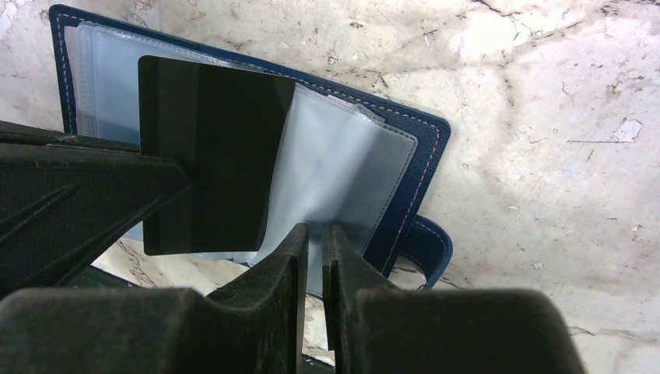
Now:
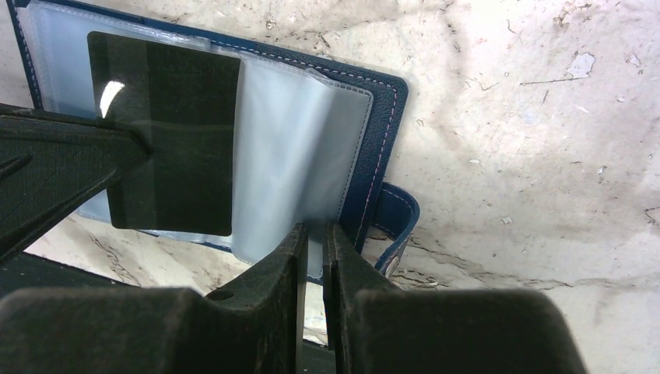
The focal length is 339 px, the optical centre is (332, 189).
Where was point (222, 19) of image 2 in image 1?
[285, 50]
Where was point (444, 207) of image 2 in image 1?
[477, 247]
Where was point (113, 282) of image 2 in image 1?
[129, 284]
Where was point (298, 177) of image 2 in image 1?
[339, 205]
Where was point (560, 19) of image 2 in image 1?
[613, 87]
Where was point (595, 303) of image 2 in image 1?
[615, 353]
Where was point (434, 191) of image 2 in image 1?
[470, 231]
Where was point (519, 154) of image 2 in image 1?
[558, 205]
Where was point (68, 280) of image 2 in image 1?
[84, 279]
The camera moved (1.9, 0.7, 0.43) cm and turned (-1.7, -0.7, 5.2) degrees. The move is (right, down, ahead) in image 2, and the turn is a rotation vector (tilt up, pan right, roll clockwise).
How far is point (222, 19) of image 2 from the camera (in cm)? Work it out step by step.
Match in image 1: (285, 50)
Lens distortion: small
With the camera's turn undone = (285, 50) rotated by (1.7, 0.7, -5.2) degrees = (276, 43)
Disparity in x = 276 − 222 = 54 px
Pixels from centre = 276 − 332 = -56 px
Depth = (focal length × move right − pixels from centre × move ahead) / disparity = (339 × 1.9 − (-56) × 0.43) / 54 = (644.1 − (-24.08)) / 54 = 668.18 / 54 = 12.4 cm
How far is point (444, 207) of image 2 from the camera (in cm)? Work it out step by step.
Match in image 1: (477, 247)
Lens distortion: small
With the camera's turn undone = (477, 247) rotated by (1.7, 0.7, -5.2) degrees = (486, 223)
Disparity in x = 486 − 444 = 42 px
Pixels from centre = 486 − 332 = 154 px
Depth = (focal length × move right − pixels from centre × move ahead) / disparity = (339 × 1.9 − 154 × 0.43) / 42 = (644.1 − 66.22) / 42 = 577.88 / 42 = 13.8 cm
